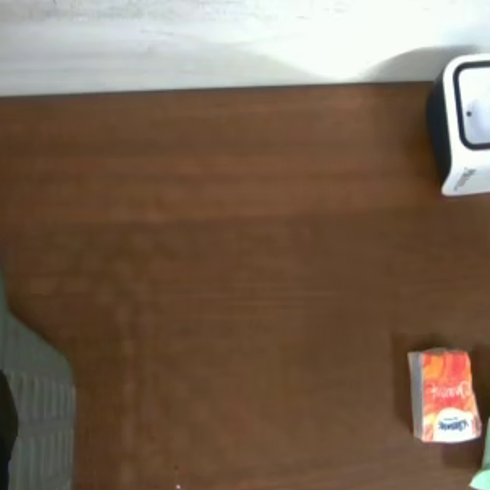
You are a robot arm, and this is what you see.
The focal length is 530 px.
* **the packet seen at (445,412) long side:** 0.079 m
